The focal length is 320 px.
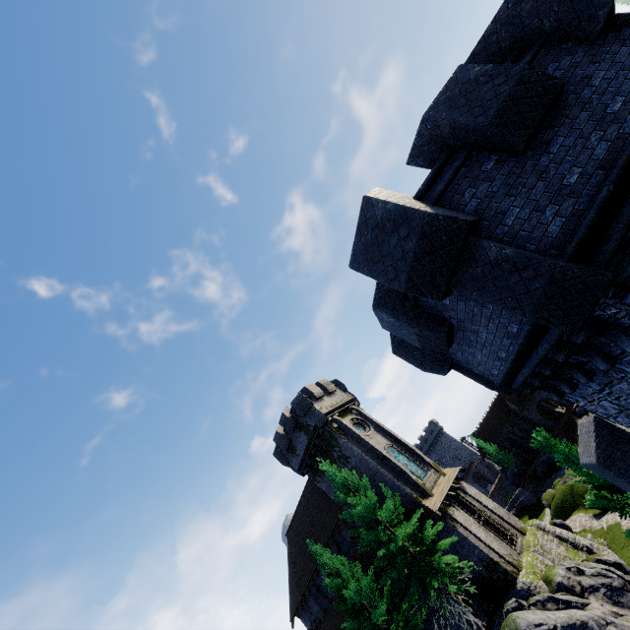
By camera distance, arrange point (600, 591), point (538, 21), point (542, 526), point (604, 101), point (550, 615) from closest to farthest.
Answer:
point (604, 101), point (538, 21), point (550, 615), point (600, 591), point (542, 526)

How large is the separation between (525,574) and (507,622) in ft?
17.5

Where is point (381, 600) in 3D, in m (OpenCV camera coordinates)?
(4.28, 18.41, 20.28)

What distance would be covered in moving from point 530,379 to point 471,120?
562 cm

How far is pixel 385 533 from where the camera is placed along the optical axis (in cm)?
1920

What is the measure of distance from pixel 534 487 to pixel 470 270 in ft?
193

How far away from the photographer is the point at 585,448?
9281mm

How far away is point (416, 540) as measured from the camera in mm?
18547

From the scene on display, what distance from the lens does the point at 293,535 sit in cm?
3509

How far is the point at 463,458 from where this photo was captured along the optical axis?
239 ft

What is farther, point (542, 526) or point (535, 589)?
point (542, 526)

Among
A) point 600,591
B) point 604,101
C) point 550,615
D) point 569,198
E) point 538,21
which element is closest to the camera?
point 569,198

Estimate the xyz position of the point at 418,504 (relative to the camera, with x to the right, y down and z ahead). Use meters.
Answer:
(7.82, 14.28, 23.73)

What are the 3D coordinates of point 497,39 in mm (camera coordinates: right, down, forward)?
(3714, -5595, 6406)

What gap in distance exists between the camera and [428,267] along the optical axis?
5.11m

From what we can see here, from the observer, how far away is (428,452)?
7519cm

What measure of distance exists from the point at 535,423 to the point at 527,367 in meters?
60.4

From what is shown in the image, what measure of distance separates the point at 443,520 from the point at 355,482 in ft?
25.7

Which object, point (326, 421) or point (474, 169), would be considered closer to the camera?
point (474, 169)

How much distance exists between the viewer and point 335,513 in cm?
2831

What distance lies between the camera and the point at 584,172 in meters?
4.68

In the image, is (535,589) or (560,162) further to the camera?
(535,589)

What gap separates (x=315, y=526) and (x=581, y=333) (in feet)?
111
